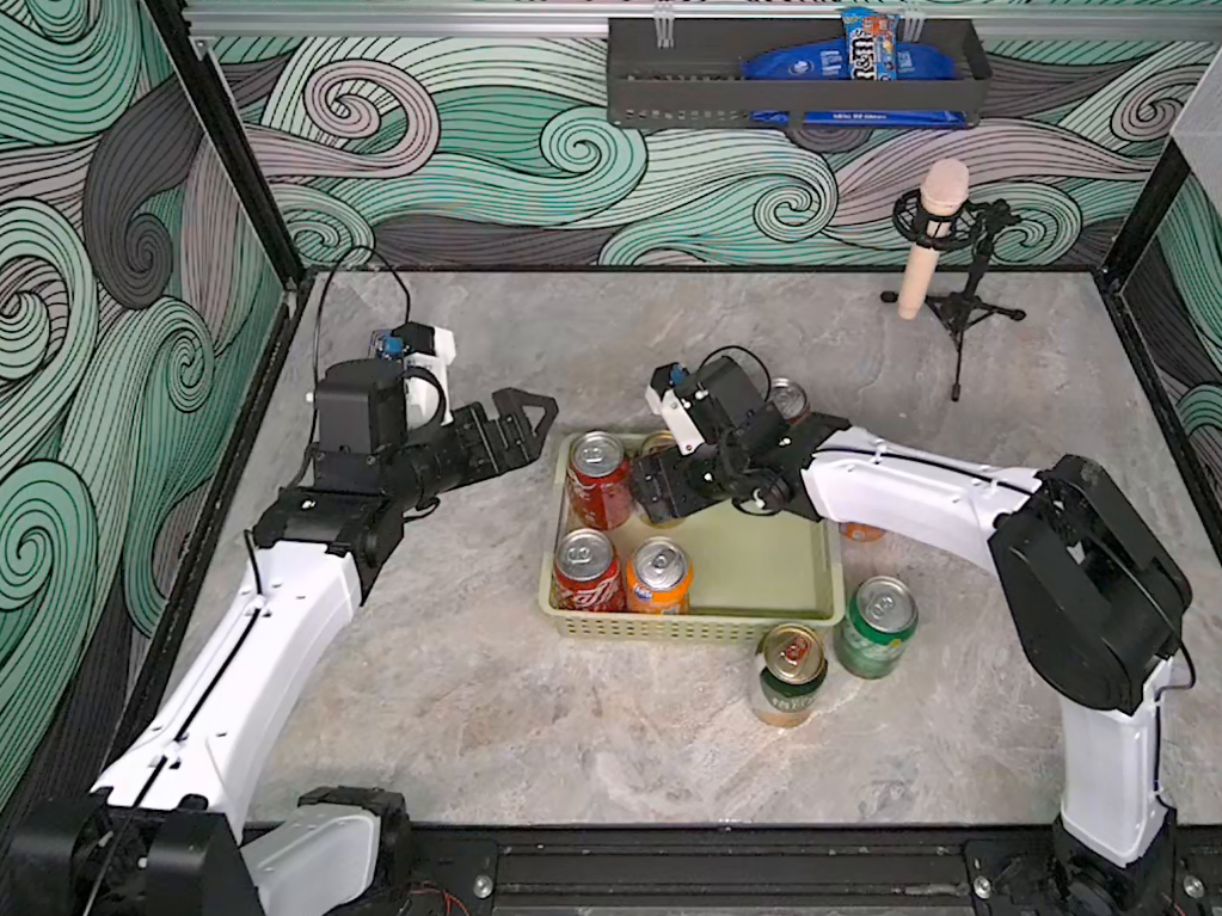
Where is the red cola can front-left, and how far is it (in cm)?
(588, 560), 83.0 cm
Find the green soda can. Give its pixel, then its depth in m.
(876, 638), 0.792 m
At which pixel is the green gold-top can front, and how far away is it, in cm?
(793, 658), 77.2 cm
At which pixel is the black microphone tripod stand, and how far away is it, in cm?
(963, 239), 94.9 cm
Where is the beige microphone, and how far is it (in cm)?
(947, 183), 91.7 cm
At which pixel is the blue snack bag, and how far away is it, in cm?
(921, 61), 93.9 cm
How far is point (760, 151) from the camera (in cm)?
113.9
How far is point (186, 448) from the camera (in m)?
1.018
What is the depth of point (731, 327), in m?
1.175
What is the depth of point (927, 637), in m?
0.900
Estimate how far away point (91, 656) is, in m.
0.847
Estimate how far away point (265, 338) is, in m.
1.213
